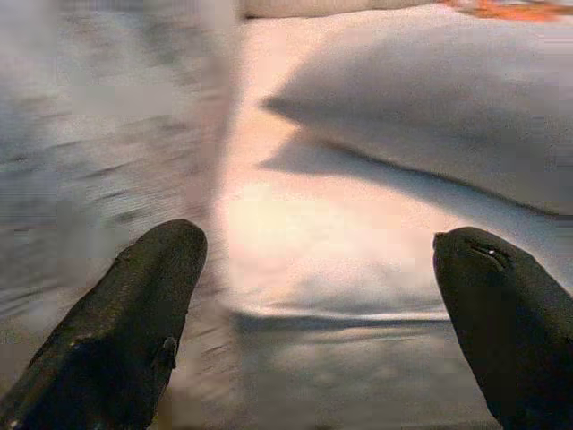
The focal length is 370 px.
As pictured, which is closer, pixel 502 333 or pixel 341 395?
pixel 502 333

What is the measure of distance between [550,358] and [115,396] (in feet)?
0.240

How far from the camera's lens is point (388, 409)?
0.430 m

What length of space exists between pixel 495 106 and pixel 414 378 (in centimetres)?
28.3

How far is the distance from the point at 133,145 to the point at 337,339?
0.251m

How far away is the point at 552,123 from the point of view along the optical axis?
291 millimetres

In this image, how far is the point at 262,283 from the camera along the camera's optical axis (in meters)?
0.335

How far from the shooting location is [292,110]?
38.9cm

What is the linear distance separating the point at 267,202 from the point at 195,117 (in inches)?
4.49

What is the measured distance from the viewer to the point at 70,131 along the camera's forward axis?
0.667 ft

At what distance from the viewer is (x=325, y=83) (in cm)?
37.2

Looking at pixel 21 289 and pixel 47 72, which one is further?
pixel 47 72

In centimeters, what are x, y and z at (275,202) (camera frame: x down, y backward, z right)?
(-1.3, -39.4, -1.4)

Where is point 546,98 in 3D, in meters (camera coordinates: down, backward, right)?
(-0.094, -0.296, 0.210)

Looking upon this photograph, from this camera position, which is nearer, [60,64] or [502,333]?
[502,333]

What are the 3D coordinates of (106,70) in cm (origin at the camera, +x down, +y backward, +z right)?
(-10.1, -25.6, -12.8)

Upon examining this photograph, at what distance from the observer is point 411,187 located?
402 millimetres

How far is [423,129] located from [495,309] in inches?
11.72

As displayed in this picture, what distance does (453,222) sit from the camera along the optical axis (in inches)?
14.70

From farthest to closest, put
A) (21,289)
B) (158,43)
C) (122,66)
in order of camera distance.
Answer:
1. (158,43)
2. (122,66)
3. (21,289)

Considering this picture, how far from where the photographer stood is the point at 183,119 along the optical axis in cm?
35.1

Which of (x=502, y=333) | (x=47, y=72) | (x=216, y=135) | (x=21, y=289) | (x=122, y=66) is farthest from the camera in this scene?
(x=216, y=135)

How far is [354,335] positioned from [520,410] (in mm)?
299
